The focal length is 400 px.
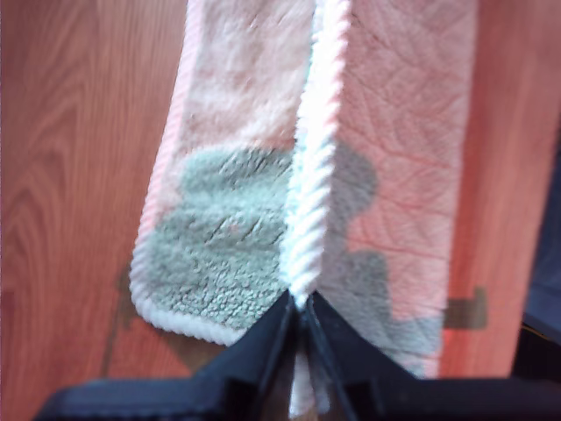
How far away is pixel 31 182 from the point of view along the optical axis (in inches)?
9.81

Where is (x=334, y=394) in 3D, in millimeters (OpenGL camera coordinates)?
(10, -38, -84)

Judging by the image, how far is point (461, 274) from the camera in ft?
0.642

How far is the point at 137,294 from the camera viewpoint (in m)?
0.224

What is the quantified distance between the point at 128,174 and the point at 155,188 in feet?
0.073

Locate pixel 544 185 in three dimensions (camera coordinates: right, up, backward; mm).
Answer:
(124, 14, -192)

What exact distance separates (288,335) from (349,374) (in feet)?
0.099

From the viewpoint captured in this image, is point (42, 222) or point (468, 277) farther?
point (42, 222)

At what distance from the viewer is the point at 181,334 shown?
22.0cm

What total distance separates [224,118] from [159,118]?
0.146 ft

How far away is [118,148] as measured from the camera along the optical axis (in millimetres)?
240

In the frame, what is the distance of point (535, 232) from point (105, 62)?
0.852ft

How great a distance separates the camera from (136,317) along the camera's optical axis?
226 mm

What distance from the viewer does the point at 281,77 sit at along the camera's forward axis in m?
0.212

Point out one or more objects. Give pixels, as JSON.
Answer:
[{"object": "towel", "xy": [394, 132]}]

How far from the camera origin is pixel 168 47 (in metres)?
0.240

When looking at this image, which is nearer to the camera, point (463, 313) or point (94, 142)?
point (463, 313)
